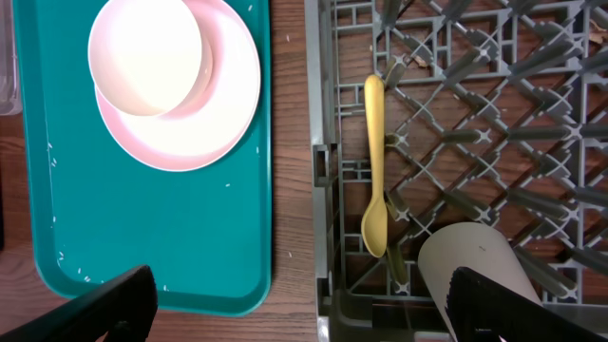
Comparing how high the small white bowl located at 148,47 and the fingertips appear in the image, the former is higher.
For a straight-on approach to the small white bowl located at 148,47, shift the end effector 6.6 inches left and 2.1 inches up.
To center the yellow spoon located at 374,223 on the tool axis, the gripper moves 2.4 inches right and 3.1 inches down.
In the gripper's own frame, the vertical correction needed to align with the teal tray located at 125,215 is 5.0 inches down.
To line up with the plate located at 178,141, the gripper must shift left.
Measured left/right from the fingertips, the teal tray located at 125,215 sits 8.2 inches left.
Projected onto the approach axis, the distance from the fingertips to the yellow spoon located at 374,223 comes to 5.7 inches.
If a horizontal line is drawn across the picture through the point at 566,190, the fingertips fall below it.
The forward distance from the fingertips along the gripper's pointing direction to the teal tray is 9.2 inches.
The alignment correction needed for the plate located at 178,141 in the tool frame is 5.4 inches left and 1.6 inches down.
